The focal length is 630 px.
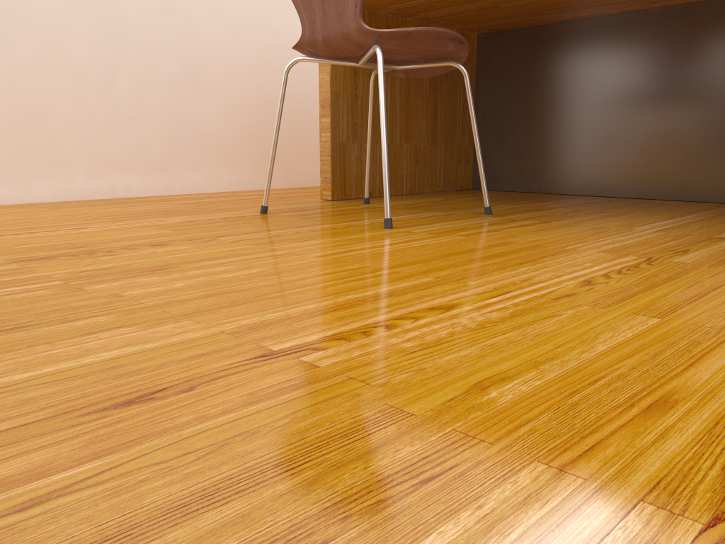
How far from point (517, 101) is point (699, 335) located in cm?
179

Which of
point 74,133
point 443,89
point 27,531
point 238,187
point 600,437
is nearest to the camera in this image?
point 27,531

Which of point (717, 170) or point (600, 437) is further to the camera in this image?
point (717, 170)

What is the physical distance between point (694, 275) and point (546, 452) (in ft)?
1.86

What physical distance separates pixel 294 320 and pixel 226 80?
183 cm

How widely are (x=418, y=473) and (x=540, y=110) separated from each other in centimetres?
202

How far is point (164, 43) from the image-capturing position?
204 centimetres

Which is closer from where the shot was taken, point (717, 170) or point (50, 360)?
point (50, 360)

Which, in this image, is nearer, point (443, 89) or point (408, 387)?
point (408, 387)

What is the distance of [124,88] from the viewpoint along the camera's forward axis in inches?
77.2

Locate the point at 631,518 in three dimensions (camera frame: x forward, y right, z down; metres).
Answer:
(0.27, 0.12, 0.11)

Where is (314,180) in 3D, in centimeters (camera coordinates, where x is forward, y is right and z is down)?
(257, -20, -38)

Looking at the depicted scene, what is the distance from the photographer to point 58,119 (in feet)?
6.02

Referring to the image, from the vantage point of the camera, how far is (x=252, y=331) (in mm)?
553

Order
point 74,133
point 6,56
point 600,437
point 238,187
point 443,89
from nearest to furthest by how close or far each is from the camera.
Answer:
point 600,437
point 6,56
point 74,133
point 443,89
point 238,187

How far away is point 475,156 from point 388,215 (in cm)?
120

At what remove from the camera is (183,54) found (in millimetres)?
2088

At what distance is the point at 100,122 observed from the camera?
193 cm

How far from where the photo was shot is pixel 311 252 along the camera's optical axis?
3.17 ft

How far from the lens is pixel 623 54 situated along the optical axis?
1.92 m

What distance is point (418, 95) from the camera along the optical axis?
2.08m

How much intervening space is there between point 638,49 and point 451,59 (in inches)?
30.3

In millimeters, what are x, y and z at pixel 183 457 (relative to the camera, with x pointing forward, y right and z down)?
(328, -94, 97)
